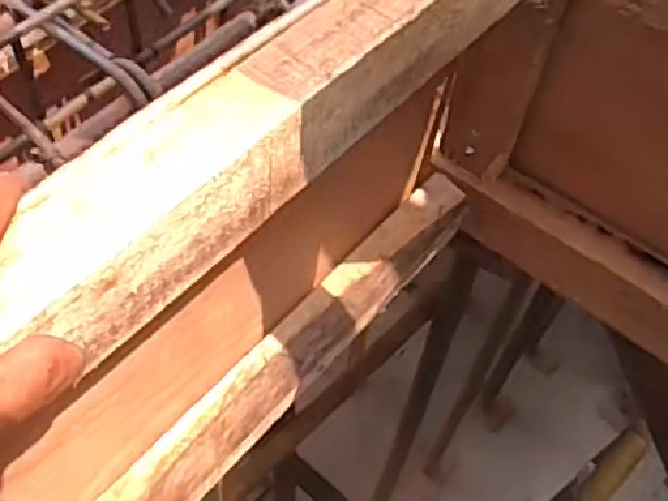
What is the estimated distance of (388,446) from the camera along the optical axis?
289.0cm

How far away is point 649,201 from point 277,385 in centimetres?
31.3

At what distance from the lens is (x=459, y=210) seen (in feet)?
2.015

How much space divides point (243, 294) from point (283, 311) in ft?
0.259

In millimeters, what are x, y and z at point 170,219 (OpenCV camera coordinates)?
(-62, -12, 275)

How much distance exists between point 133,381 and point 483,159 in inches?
12.85

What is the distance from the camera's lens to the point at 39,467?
0.386 metres

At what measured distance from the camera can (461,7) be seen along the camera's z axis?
0.376 meters

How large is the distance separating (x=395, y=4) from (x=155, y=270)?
16.4 cm

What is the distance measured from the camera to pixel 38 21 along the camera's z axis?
38.4 centimetres

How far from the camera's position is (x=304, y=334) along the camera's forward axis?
1.805ft

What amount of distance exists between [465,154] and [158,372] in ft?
1.009

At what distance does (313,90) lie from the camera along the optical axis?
1.012 feet

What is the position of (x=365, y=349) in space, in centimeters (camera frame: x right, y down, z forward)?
(7.8, 26.8, 207.8)

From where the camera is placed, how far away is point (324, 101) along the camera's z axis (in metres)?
0.318

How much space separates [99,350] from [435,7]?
0.217 m

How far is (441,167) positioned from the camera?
0.628 meters

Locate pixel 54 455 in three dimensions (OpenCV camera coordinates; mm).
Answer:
(-152, 111, 392)
